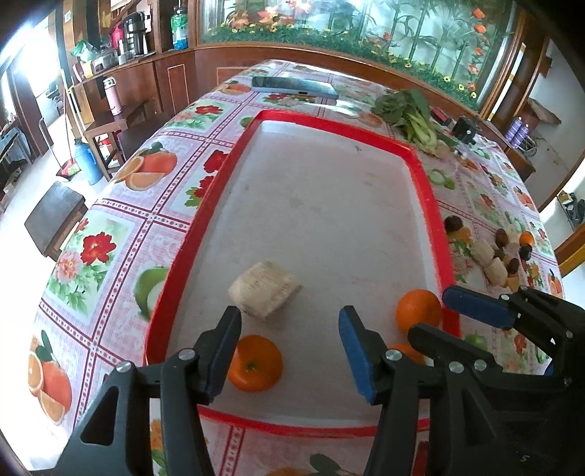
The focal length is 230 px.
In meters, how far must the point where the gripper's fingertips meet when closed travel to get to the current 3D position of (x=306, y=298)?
0.03

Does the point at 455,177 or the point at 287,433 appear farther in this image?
the point at 455,177

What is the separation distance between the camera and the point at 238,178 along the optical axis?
204 millimetres

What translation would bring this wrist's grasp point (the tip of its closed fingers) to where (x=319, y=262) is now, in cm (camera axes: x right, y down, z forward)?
(2.3, -2.7, 3.9)

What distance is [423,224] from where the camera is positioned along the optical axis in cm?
19.9

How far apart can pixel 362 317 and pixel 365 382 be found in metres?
0.09

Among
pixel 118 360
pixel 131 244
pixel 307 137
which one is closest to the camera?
pixel 118 360

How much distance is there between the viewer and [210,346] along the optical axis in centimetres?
8.2

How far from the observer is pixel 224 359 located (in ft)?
0.27

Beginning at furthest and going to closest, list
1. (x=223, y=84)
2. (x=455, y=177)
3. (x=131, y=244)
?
1. (x=223, y=84)
2. (x=455, y=177)
3. (x=131, y=244)

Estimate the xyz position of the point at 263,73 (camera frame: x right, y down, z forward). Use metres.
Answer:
(-0.058, -0.401, 0.382)

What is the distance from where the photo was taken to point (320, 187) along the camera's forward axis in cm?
21.0

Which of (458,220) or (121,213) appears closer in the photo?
(121,213)

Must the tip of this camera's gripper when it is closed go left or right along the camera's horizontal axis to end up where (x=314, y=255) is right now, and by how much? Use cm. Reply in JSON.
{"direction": "right", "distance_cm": 1.9}

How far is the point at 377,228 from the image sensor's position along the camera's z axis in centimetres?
19.4

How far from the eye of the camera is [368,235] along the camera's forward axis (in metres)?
0.19

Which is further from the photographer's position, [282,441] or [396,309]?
[396,309]

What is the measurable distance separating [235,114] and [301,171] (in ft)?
0.51

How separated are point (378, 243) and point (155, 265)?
0.18 meters

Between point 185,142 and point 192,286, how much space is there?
17.9cm

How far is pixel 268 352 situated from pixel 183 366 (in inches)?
2.17

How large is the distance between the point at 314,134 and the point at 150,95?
1309 mm

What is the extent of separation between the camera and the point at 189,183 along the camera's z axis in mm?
194

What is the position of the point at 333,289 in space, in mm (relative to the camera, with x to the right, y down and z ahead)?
(32, 27, 160)

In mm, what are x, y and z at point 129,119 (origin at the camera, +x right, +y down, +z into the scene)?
(-848, -708, 811)

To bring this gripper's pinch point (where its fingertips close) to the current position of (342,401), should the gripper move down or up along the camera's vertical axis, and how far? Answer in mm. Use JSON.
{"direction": "down", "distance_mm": 62}

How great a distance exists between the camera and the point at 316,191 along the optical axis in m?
0.21
